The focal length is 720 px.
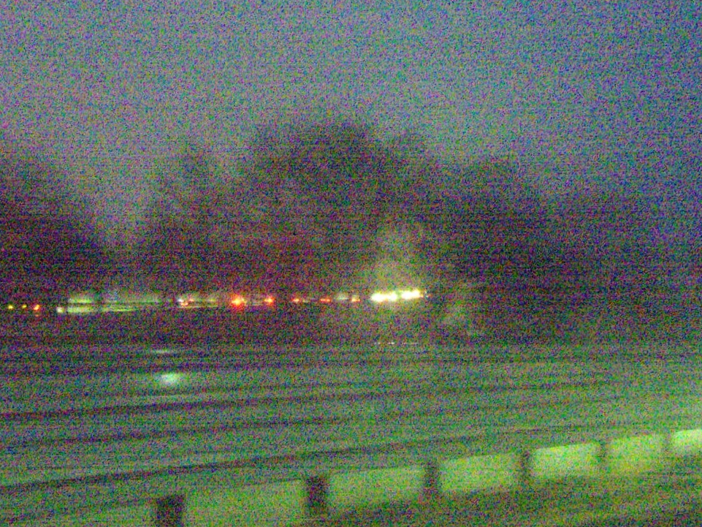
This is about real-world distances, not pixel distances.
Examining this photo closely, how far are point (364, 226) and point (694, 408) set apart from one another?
26.1 meters

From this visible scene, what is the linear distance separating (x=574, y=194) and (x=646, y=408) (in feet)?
174

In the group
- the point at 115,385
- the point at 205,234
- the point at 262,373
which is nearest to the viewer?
the point at 115,385

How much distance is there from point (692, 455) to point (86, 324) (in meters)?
13.5

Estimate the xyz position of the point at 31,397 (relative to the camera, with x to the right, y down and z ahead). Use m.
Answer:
(-1.45, 0.58, 3.08)

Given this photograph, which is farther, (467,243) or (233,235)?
(467,243)

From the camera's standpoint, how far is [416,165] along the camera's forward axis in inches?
1812

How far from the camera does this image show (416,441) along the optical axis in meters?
4.74

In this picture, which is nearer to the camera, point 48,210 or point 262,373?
point 262,373

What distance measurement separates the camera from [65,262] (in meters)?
43.9

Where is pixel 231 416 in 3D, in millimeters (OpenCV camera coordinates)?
(-629, 776, 3722)

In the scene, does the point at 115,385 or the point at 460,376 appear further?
the point at 460,376

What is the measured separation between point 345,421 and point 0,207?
147ft

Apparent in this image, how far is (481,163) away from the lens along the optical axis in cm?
5933

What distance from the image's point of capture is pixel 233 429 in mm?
3768

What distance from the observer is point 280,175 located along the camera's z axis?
37.4m

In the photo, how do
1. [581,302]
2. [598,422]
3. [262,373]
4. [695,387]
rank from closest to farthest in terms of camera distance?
[262,373], [598,422], [695,387], [581,302]

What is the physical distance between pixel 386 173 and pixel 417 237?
405 centimetres

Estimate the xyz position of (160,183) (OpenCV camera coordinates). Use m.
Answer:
(-12.63, -5.18, 46.78)

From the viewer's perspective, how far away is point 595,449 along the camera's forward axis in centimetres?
708

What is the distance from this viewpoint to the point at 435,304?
44.9m

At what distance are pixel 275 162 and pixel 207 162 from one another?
14.4 m

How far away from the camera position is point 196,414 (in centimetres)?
358
